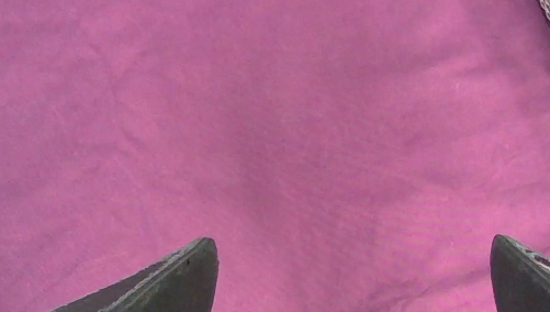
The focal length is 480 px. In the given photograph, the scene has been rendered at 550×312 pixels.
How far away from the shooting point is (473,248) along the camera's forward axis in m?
0.32

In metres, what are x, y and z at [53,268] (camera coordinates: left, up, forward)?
(0.142, -0.074, 0.333)

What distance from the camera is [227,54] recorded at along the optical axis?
340mm

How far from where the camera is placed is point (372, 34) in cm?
33.8

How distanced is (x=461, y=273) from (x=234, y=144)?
0.18m

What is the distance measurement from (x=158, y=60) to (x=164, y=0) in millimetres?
41

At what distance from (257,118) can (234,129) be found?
1.7 cm

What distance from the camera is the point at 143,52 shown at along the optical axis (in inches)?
13.47

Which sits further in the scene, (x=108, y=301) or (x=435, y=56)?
(x=435, y=56)

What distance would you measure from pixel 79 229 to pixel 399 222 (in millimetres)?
214

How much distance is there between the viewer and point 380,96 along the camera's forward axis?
0.33 m

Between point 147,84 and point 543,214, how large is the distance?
11.68 inches

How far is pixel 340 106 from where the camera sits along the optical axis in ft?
1.10

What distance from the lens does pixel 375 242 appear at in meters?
0.33

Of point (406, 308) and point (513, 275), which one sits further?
point (406, 308)

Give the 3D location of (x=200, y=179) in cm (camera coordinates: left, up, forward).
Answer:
(4.9, -1.6, 33.4)

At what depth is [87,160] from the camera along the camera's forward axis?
1.107ft

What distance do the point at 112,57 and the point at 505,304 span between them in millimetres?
298

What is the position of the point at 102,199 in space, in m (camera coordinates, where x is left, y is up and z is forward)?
(0.111, -0.029, 0.335)

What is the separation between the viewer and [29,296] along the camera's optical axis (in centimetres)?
33.2
